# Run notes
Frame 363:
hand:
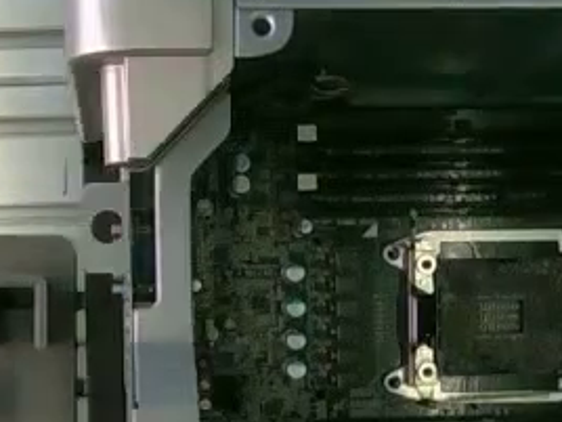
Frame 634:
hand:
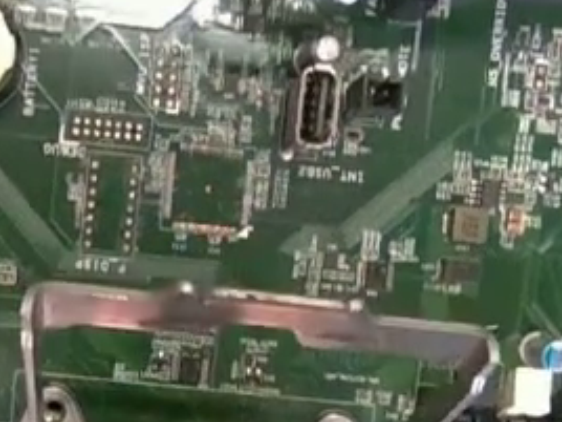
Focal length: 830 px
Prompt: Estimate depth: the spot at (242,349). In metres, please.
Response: 0.164 metres

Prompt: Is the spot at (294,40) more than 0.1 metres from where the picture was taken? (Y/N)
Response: Y

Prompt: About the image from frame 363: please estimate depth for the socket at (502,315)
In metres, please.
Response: 0.384 metres

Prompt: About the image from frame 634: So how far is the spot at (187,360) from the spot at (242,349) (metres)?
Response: 0.011 metres

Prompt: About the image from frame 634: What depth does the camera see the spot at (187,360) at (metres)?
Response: 0.161 metres

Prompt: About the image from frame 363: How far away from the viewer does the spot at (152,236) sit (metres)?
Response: 0.225 metres

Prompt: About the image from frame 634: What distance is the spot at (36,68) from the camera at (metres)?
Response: 0.160 metres

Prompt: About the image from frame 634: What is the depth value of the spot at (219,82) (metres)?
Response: 0.167 metres

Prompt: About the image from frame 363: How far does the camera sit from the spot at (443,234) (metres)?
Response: 0.384 metres

